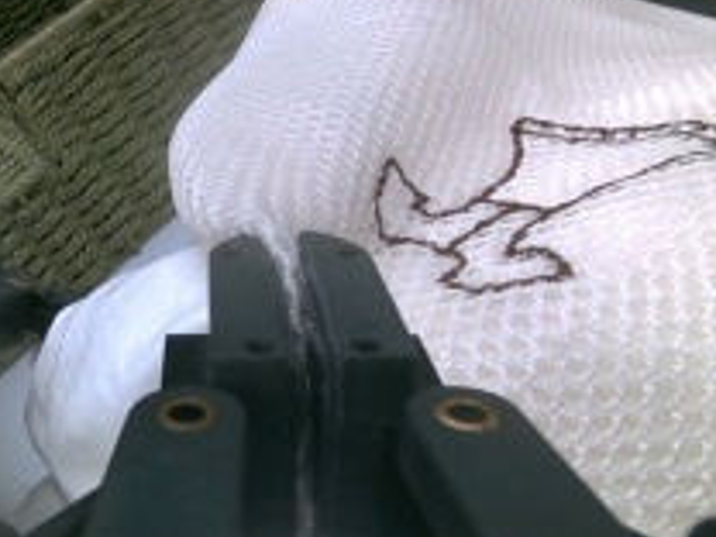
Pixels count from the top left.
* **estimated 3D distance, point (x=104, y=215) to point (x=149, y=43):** 83 mm
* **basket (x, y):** (x=8, y=80)
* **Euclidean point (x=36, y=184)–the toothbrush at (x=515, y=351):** Can't see any toothbrush
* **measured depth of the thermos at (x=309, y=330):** Thermos not visible
